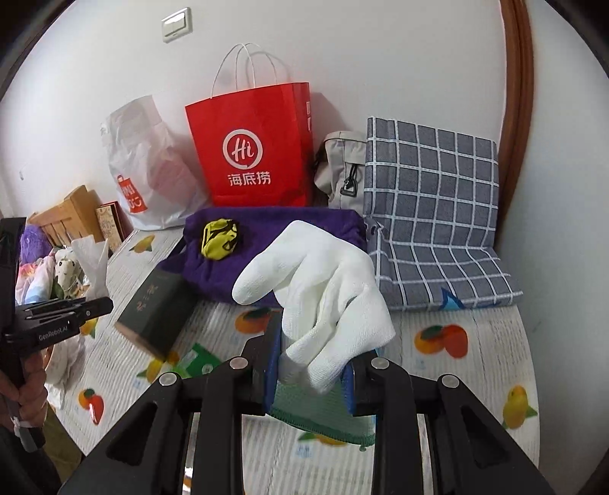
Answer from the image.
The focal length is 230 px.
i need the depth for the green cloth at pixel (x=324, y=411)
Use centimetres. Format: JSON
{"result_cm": 10}
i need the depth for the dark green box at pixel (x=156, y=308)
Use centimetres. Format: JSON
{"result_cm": 26}
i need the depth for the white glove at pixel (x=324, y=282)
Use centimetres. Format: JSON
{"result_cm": 11}
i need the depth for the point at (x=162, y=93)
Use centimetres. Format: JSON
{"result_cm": 41}
